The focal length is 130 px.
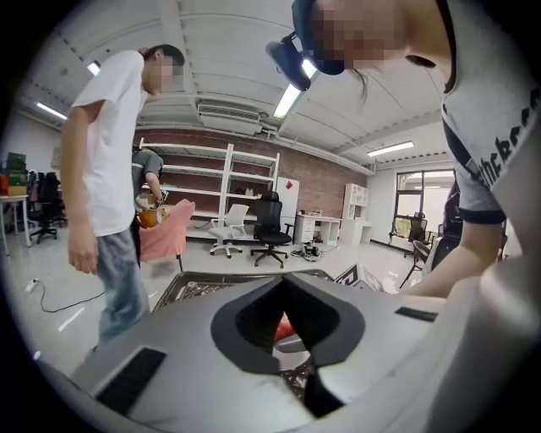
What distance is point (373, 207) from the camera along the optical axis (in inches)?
139.49

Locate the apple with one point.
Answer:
(286, 325)

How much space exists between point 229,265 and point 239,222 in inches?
26.37

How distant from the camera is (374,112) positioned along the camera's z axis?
4.937ft

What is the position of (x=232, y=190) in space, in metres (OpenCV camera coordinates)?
(-0.982, -0.489, 2.645)

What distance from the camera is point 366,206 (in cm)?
368.0

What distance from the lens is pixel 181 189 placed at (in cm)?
192.1

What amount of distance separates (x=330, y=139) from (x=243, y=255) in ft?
10.71

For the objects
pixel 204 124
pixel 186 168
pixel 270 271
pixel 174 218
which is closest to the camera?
pixel 174 218

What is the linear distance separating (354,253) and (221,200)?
9.638 ft

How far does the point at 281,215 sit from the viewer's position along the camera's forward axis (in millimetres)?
2553

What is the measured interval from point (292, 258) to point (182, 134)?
137.02 inches

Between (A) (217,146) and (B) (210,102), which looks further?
(A) (217,146)

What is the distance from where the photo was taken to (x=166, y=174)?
215.9 centimetres

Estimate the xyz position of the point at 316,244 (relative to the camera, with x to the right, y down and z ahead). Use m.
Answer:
(0.900, 0.745, 2.867)

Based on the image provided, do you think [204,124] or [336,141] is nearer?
[204,124]

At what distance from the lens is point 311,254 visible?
7.027 feet

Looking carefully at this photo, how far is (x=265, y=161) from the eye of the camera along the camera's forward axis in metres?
2.49
